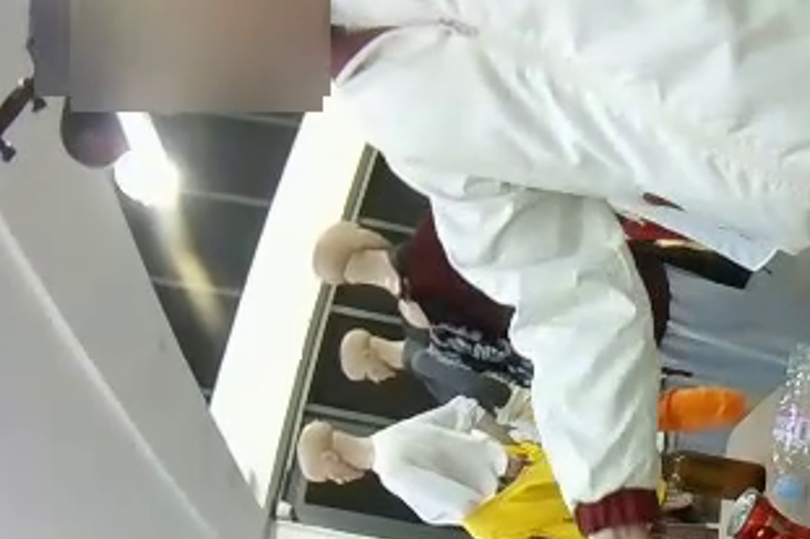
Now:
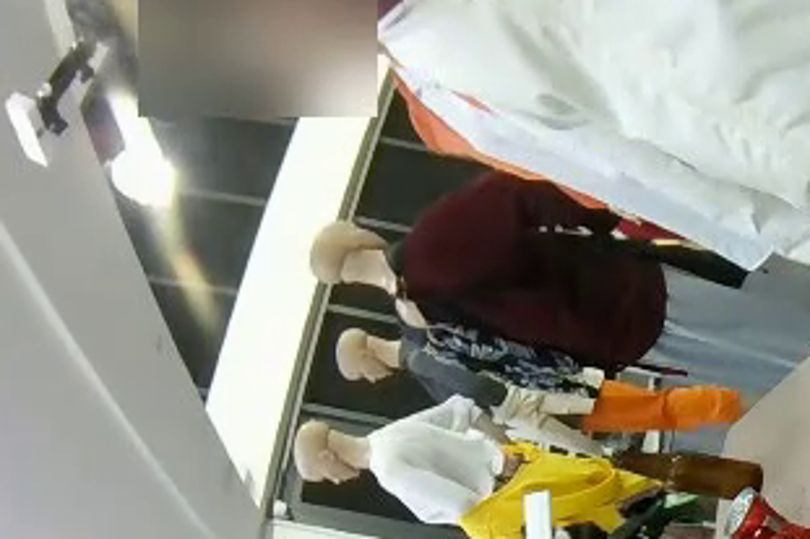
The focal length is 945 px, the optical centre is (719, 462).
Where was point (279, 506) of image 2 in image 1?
[283, 507]
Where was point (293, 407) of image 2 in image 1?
[297, 408]
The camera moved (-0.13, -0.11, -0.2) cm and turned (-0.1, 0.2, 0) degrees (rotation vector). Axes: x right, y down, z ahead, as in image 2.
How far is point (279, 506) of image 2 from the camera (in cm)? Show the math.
Same point in image 1: (283, 507)
Lens distortion: too large to triangulate
Depth by eye: about 543.9 cm
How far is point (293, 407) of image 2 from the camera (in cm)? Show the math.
Same point in image 1: (297, 408)
Lens distortion: too large to triangulate
Depth by eye: about 527.3 cm
